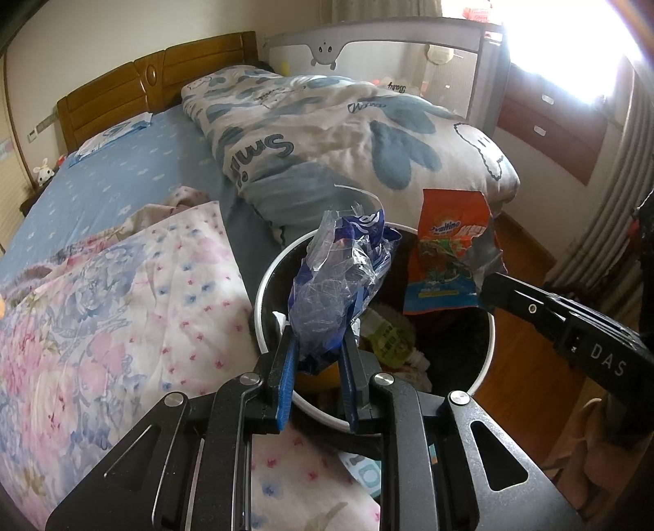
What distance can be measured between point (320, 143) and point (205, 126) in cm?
66.6

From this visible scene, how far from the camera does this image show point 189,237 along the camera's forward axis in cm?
28.2

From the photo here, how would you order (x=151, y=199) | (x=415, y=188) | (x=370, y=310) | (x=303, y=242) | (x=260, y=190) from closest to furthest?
(x=303, y=242), (x=370, y=310), (x=415, y=188), (x=260, y=190), (x=151, y=199)

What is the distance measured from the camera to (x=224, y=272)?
25.1 cm

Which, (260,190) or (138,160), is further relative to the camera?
(138,160)

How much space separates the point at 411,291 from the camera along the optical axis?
150mm

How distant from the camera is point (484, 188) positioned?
0.347 meters

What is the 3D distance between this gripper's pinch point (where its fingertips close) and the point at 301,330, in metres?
0.025

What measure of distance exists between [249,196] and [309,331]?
0.294 meters

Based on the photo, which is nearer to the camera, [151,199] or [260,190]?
[260,190]

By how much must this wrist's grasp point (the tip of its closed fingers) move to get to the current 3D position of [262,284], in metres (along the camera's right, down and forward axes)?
(-0.043, -0.022, 0.073)

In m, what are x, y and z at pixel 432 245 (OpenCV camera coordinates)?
(0.072, -0.014, 0.144)

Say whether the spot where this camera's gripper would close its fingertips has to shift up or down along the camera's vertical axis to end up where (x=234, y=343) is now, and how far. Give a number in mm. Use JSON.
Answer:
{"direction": "down", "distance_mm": 26}

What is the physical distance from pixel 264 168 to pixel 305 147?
0.068m

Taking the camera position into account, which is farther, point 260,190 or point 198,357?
point 260,190

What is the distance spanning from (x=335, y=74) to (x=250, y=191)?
106.3 centimetres

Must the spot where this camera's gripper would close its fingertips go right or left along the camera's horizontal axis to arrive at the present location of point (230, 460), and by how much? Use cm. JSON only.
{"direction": "left", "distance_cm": 2.0}

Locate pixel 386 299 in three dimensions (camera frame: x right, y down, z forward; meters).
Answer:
(0.093, 0.040, 0.316)

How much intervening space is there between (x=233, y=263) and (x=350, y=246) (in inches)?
7.55

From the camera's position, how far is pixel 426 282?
145 mm

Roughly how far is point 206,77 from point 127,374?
206.7 centimetres

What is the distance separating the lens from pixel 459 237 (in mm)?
131

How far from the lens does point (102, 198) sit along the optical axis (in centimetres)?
56.8

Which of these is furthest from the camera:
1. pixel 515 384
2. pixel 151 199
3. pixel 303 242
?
pixel 515 384

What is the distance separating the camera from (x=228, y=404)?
0.066 m

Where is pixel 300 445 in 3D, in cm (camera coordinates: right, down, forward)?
(-0.9, 11.8, 13.8)

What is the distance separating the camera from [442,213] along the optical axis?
0.464ft
